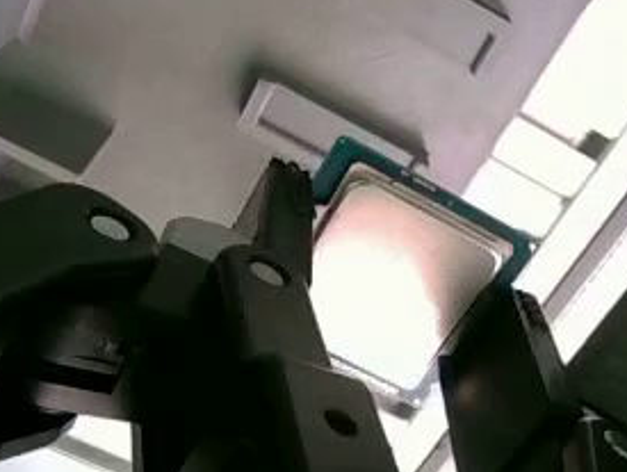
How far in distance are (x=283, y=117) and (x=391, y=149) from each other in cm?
3.4

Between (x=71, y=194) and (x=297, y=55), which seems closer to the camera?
(x=71, y=194)

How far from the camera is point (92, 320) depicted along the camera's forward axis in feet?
0.354

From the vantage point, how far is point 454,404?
150 mm

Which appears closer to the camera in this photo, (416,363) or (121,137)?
(416,363)

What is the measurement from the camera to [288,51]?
27.8cm

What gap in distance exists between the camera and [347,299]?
151 millimetres

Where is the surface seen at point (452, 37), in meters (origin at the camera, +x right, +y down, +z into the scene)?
(0.040, -0.057, 0.267)

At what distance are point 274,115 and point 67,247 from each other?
17.8 centimetres

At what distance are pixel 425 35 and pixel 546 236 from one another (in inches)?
3.31

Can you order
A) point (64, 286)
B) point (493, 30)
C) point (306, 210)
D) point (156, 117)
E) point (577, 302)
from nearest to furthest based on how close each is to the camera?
point (64, 286)
point (306, 210)
point (493, 30)
point (156, 117)
point (577, 302)

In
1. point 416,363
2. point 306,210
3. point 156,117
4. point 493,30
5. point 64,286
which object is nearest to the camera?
point 64,286

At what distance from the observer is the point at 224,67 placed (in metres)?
0.281

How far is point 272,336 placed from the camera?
9.8 centimetres

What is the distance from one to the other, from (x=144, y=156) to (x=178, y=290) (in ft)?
0.615

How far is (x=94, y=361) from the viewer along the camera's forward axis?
0.112 m

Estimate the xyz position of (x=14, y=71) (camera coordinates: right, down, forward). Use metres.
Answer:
(-0.092, -0.050, 0.285)

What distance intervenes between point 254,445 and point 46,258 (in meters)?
0.032

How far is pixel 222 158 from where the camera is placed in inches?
11.56

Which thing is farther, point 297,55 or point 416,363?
point 297,55

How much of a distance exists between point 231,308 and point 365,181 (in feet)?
0.154

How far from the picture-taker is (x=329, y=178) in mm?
143

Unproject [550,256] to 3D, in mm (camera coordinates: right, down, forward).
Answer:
(82, 7, 310)
